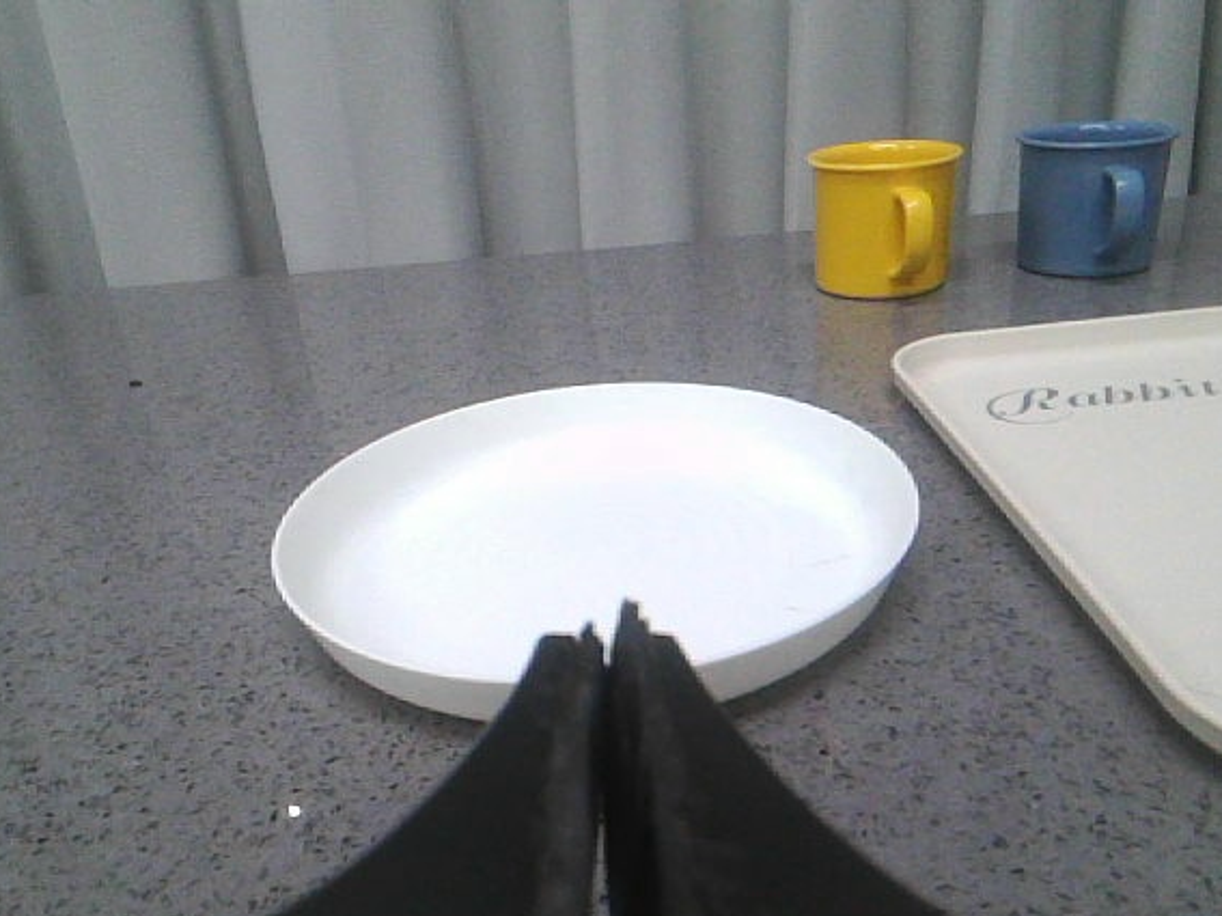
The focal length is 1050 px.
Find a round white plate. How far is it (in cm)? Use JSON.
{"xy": [503, 522], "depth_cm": 34.7}
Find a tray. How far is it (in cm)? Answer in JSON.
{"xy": [1134, 440], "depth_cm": 35.7}
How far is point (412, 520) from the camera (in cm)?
34.9
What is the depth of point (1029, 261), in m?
0.572
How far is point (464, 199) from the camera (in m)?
0.699
